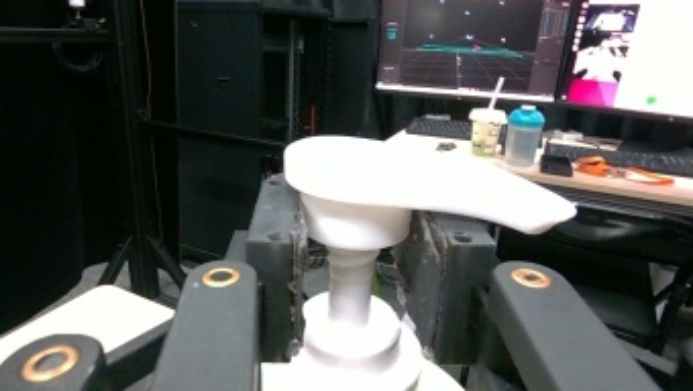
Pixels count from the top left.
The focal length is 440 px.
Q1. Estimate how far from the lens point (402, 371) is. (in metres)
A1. 0.096

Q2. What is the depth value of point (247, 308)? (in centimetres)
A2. 6.3

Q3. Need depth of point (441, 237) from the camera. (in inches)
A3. 3.2

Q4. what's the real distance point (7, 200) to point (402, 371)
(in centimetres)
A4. 158.2

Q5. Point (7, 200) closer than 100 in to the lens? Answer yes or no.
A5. yes

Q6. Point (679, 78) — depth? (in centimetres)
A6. 127.2

